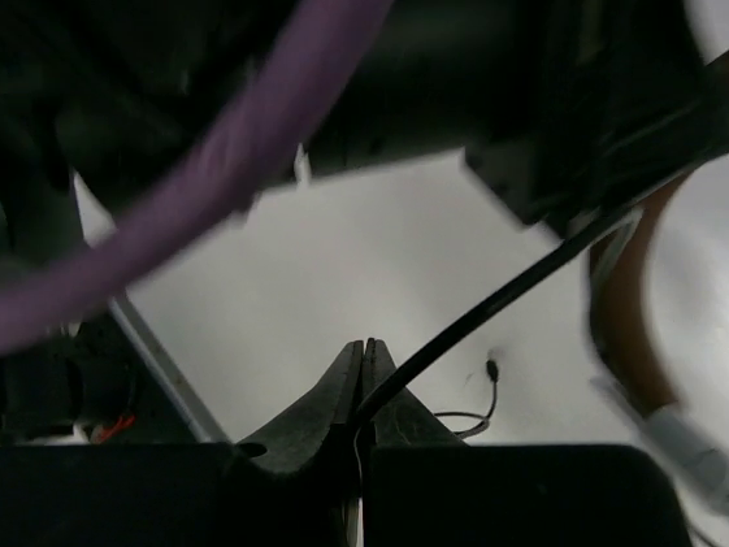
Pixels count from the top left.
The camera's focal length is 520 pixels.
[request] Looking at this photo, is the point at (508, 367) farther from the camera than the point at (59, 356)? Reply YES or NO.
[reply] NO
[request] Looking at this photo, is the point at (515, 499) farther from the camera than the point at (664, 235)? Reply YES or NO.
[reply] NO
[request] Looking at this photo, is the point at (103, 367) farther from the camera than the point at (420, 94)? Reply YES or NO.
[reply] YES
